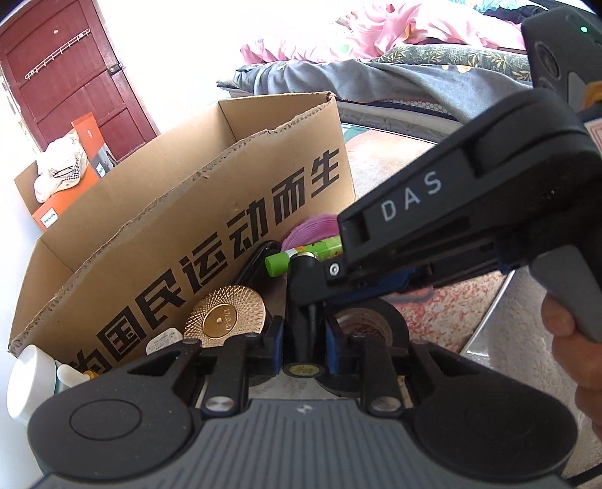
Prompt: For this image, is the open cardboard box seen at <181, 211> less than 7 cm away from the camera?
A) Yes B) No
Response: B

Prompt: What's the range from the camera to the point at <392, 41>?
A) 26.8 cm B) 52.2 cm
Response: B

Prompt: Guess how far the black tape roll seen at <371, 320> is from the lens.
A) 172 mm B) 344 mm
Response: A

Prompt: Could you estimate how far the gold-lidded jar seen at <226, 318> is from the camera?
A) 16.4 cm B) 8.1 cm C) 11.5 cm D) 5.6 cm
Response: A

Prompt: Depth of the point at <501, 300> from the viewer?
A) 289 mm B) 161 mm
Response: B

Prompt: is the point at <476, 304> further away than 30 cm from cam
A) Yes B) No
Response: B

